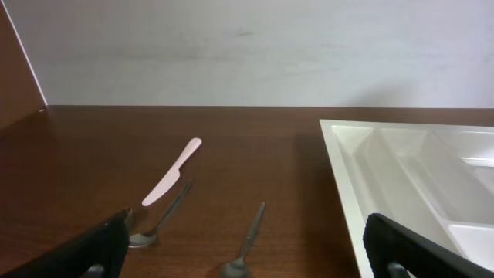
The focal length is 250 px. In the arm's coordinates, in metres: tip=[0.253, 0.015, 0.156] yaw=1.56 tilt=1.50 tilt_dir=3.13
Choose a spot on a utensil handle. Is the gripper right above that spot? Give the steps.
Utensil handle: pixel (194, 143)
Where the gripper would land: below the picture
Offset right in the picture ≈ -0.098 m
Offset up in the picture ≈ 0.328 m
Picture right, in the arm's axes = (cos(yaw), sin(yaw)) = (cos(1.56), sin(1.56)) = (0.011, 1.000)
Picture up, in the arm's axes = (-sin(yaw), cos(yaw)) = (-1.000, 0.011)
Move = offset right * picture right + offset up * picture up = -0.098 * (0.011, 1.000) + 0.328 * (-1.000, 0.011) = (-0.329, -0.094) m
Goal = tip + move = (0.253, 0.015) + (-0.329, -0.094) = (-0.076, -0.079) m
Length of the move = sqrt((-0.329)^2 + (-0.094)^2) = 0.342 m
Lined up (within 0.02 m)? 0.342 >= 0.02, so no
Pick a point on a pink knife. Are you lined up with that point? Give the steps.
Pink knife: pixel (172, 176)
Where the gripper would land: below the picture
Offset right in the picture ≈ -0.116 m
Offset up in the picture ≈ 0.237 m
Picture right, in the arm's axes = (cos(yaw), sin(yaw)) = (cos(1.56), sin(1.56)) = (0.011, 1.000)
Picture up, in the arm's axes = (-sin(yaw), cos(yaw)) = (-1.000, 0.011)
Move = offset right * picture right + offset up * picture up = -0.116 * (0.011, 1.000) + 0.237 * (-1.000, 0.011) = (-0.238, -0.113) m
Goal = tip + move = (0.253, 0.015) + (-0.238, -0.113) = (0.015, -0.098) m
Length of the move = sqrt((-0.238)^2 + (-0.113)^2) = 0.263 m
Lined up (within 0.02 m)? 0.263 >= 0.02, so no
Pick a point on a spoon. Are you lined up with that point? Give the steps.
Spoon: pixel (234, 266)
Where the gripper would land: below the picture
Offset right in the picture ≈ -0.014 m
Offset up in the picture ≈ 0.092 m
Picture right, in the arm's axes = (cos(yaw), sin(yaw)) = (cos(1.56), sin(1.56)) = (0.011, 1.000)
Picture up, in the arm's axes = (-sin(yaw), cos(yaw)) = (-1.000, 0.011)
Move = offset right * picture right + offset up * picture up = -0.014 * (0.011, 1.000) + 0.092 * (-1.000, 0.011) = (-0.092, -0.013) m
Goal = tip + move = (0.253, 0.015) + (-0.092, -0.013) = (0.161, 0.002) m
Length of the move = sqrt((-0.092)^2 + (-0.013)^2) = 0.093 m
Lined up (within 0.02 m)? 0.093 >= 0.02, so no
